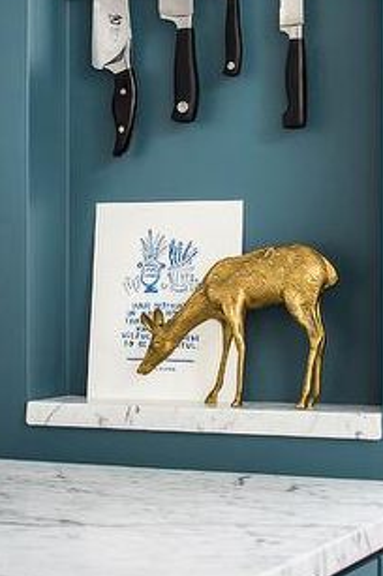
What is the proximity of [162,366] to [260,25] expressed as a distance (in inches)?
20.8

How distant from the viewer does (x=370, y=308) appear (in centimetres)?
233

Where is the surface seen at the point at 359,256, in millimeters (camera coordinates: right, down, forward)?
(243, -47, 2340)

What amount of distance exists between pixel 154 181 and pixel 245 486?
1.86 ft

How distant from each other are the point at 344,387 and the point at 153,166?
443 millimetres

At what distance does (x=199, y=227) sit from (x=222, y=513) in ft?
2.16

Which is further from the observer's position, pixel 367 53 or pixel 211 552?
pixel 367 53

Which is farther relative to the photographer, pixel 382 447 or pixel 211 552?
pixel 382 447

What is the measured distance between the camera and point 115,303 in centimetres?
244

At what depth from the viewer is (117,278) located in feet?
8.02

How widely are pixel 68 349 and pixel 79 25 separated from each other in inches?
20.0

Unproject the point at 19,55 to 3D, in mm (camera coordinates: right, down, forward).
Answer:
(-258, -350, 2391)

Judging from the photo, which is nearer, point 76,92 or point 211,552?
point 211,552

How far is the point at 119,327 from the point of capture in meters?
2.43

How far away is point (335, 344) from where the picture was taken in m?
2.35

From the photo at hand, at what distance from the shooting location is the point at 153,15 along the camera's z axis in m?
2.44

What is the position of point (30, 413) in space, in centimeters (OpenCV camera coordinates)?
(-24, 19, 236)

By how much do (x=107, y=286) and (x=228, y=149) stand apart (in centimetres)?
28

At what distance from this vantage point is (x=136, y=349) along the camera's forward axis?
95.1 inches

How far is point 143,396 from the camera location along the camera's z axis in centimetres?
239

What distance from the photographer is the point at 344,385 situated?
235cm
